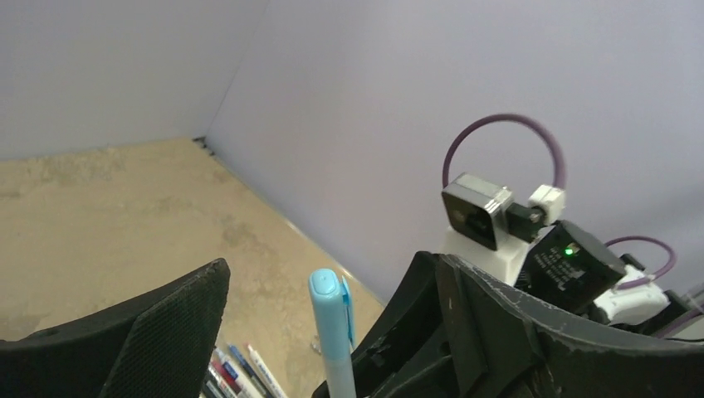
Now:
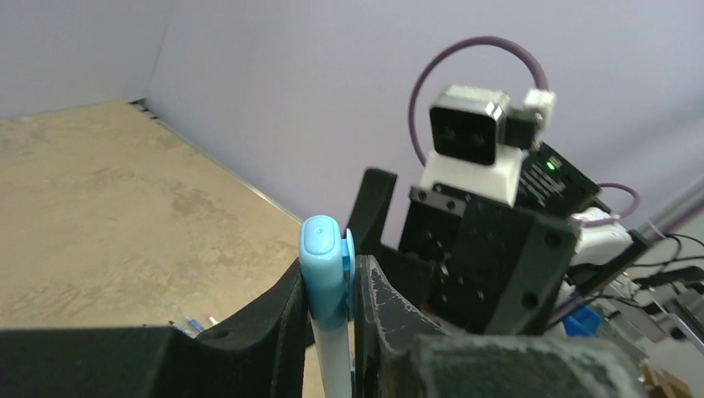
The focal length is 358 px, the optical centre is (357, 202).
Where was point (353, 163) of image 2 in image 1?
[389, 211]
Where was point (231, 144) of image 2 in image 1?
[277, 183]
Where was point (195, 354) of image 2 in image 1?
on the gripper
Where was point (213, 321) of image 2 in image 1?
[251, 350]
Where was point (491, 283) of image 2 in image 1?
moved
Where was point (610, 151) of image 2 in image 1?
[645, 220]
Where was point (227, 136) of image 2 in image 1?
[275, 176]
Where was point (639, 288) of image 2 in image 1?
hidden
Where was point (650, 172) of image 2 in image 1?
[688, 245]
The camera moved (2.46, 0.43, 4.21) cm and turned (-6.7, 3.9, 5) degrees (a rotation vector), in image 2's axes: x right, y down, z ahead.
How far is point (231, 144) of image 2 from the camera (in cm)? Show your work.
Match in image 1: (277, 183)
Lens distortion: small
Corrected for the turn = (277, 183) rotated by (6.7, -3.9, -5) degrees = (247, 148)
Disparity in x = 247 - 231 = 16 px
Pixels from centre = 247 - 357 = -110 px
Depth = (focal length * move right - pixels from centre * move ahead) / disparity = (358 * 2.46 - (-110) * 4.21) / 16 = (880.68 - (-463.1)) / 16 = 1343.78 / 16 = 84.0 cm
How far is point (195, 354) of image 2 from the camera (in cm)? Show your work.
Match in image 1: it moves with the camera, so can't triangulate
Depth ~ 3.3 cm
